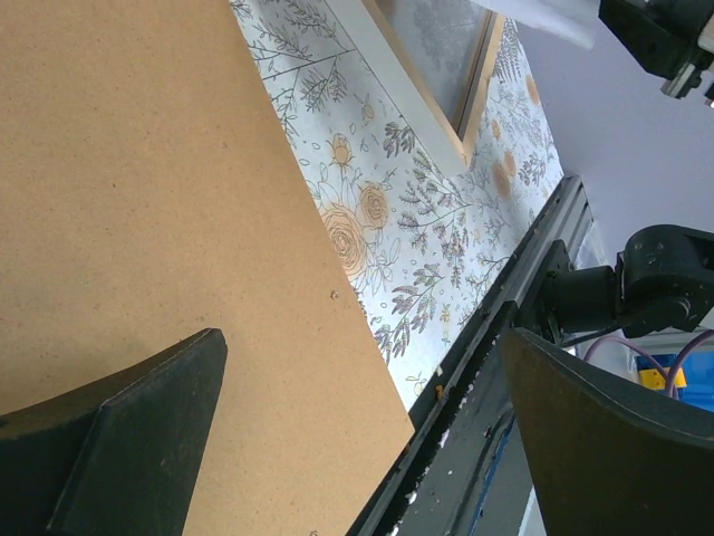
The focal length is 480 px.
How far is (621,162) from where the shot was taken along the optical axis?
68.1cm

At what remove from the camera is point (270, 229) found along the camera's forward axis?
8.83 inches

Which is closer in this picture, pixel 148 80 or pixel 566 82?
pixel 148 80

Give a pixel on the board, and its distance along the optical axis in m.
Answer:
(99, 190), 0.168 m

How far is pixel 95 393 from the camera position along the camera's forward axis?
9.2cm

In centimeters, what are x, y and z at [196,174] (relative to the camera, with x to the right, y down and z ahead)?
(-6.6, -3.8, 20.0)

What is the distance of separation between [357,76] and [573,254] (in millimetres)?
427

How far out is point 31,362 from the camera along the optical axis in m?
0.14

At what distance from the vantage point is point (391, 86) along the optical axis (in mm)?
325

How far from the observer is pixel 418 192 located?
0.34 metres

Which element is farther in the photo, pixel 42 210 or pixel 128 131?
pixel 128 131

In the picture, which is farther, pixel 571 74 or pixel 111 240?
pixel 571 74

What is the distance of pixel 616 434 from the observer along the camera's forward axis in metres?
0.08

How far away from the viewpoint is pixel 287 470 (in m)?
0.20

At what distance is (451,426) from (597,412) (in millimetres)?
239

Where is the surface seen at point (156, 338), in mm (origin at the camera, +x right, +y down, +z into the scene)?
(-72, 26, 174)

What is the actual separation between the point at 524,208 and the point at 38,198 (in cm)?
45.0
